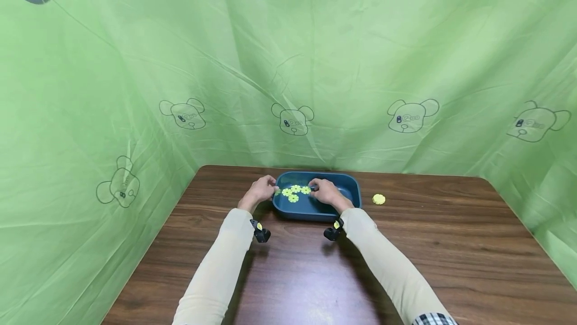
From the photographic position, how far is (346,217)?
47.2cm

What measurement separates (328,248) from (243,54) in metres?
0.56

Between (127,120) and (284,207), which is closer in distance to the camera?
(127,120)

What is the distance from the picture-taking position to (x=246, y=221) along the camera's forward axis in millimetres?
434

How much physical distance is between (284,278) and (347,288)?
14.6 centimetres

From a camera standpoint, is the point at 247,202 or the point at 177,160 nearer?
the point at 247,202

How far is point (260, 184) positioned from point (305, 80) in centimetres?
30.4

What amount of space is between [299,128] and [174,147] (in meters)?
0.40

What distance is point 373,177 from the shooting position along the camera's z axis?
2.365ft

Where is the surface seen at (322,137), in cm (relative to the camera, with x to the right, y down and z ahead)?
(9.7, -7.9, 62.0)

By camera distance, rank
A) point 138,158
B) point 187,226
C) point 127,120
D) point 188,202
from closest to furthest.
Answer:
1. point 127,120
2. point 138,158
3. point 187,226
4. point 188,202

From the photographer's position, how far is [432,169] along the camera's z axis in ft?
2.28

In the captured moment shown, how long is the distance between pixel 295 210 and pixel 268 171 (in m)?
0.24

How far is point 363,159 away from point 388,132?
0.449ft

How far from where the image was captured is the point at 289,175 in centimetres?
73.6

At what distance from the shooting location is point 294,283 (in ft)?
1.57

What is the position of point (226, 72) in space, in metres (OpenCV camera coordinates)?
(-0.156, -0.245, 0.518)

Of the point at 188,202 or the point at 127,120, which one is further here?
the point at 188,202

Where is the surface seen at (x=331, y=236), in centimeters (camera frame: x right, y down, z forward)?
(9.5, 18.9, 48.2)

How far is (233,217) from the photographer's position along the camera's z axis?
42.8cm

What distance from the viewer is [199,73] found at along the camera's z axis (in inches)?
20.71

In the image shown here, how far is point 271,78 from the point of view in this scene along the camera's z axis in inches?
20.22

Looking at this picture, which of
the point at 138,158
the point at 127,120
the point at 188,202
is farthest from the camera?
the point at 188,202
